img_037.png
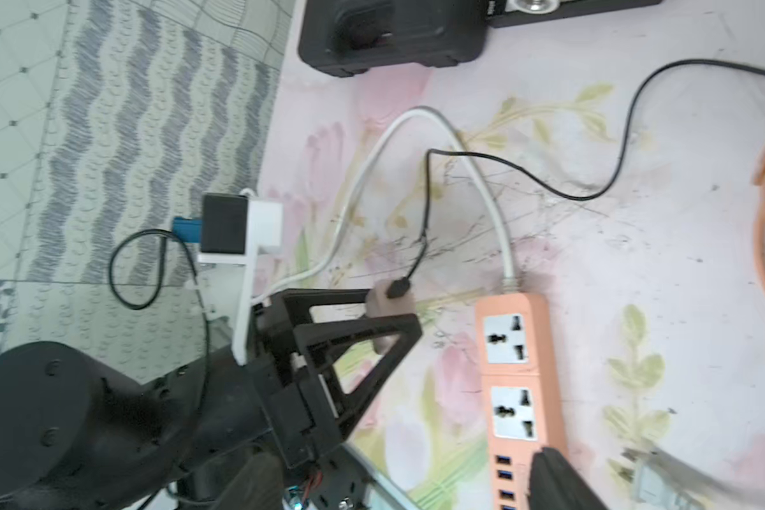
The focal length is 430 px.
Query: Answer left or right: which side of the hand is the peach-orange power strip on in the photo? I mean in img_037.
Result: Right
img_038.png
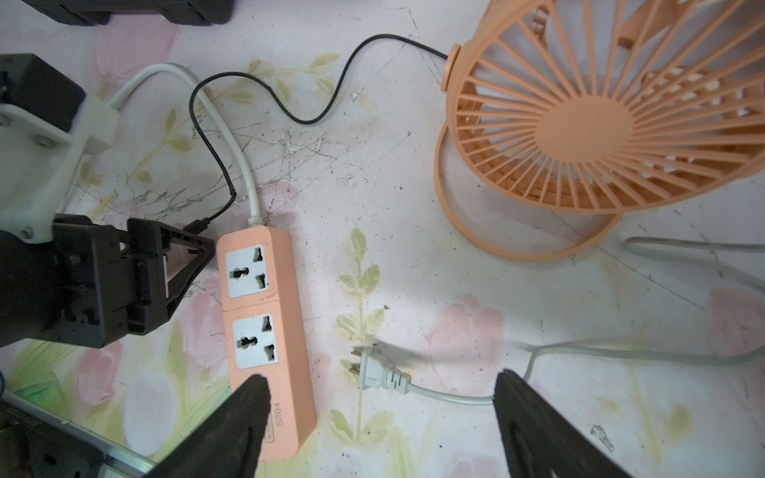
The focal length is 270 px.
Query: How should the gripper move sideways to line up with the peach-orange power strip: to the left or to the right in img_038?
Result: Left
